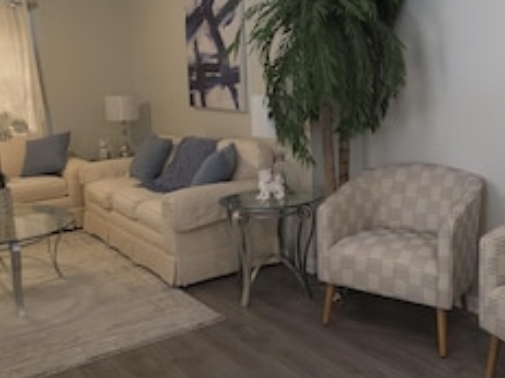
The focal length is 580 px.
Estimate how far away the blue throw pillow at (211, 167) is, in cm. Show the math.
Endpoints: (190, 185), (237, 149)
Physical size ~ 40.0 cm
Apparent size = sqrt((237 - 190)**2 + (185 - 149)**2) = 59 px
Depth = focal length * physical size / apparent size = 580 * 40.0 / 59 = 393.2 cm
